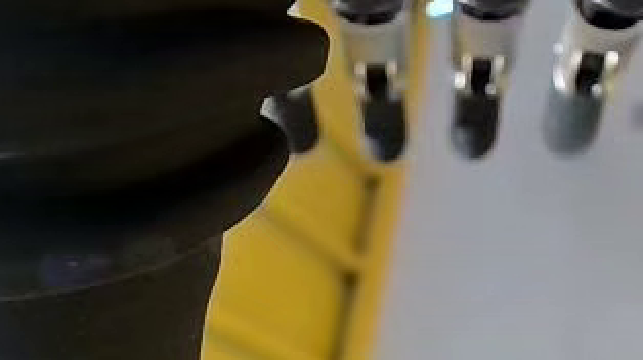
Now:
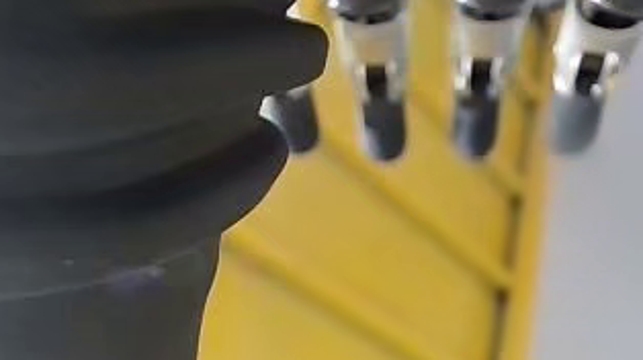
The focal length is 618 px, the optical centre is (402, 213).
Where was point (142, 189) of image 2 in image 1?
on the gripper
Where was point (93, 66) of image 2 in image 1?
on the gripper
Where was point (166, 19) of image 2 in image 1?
on the gripper
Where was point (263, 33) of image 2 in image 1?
on the gripper
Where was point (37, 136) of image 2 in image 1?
on the gripper
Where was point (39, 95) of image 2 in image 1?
on the gripper
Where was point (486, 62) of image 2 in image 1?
on the gripper
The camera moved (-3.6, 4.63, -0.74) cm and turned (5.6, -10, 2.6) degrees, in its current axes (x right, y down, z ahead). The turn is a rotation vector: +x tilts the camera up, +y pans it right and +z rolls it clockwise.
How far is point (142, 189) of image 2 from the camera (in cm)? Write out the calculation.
Same point in image 1: it moves with the camera, so can't triangulate
Estimated depth ≈ 6.6 cm
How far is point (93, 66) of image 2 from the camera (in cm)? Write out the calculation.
Same point in image 1: it moves with the camera, so can't triangulate
Estimated depth ≈ 5.3 cm
